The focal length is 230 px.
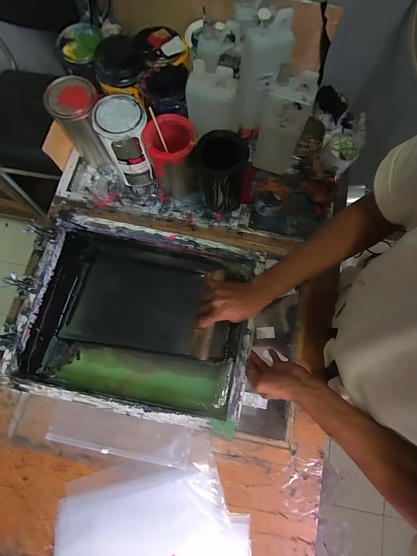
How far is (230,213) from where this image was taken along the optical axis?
0.600 metres

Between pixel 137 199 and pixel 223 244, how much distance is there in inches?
10.00

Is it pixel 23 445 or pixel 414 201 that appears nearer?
pixel 414 201

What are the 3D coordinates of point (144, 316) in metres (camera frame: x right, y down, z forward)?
(-0.144, 0.092, 0.540)

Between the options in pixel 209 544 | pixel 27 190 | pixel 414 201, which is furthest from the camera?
pixel 27 190

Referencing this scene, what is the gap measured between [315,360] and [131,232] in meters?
0.502

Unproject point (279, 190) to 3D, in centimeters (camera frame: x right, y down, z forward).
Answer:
(18.4, -21.9, 60.0)

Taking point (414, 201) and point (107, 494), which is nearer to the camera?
point (414, 201)

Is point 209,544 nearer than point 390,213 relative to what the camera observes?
No

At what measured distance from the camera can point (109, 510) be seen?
1.393 ft

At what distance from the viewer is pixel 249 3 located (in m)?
0.507

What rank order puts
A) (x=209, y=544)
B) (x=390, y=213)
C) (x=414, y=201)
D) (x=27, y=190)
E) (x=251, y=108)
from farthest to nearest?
(x=27, y=190)
(x=251, y=108)
(x=209, y=544)
(x=390, y=213)
(x=414, y=201)

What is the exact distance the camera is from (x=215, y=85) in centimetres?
46.9

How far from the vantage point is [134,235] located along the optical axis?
1.825 feet

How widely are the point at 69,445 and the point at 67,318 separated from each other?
259mm

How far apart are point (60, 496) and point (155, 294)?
0.436 m

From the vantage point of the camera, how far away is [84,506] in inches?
17.03

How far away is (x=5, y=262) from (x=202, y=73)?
56.45 inches

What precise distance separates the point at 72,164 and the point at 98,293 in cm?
34.7

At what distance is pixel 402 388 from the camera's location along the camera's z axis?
0.737ft

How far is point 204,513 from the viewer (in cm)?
41.7

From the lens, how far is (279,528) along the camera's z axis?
40.8cm

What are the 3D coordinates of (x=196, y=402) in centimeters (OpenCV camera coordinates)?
(-2.4, 26.8, 48.1)
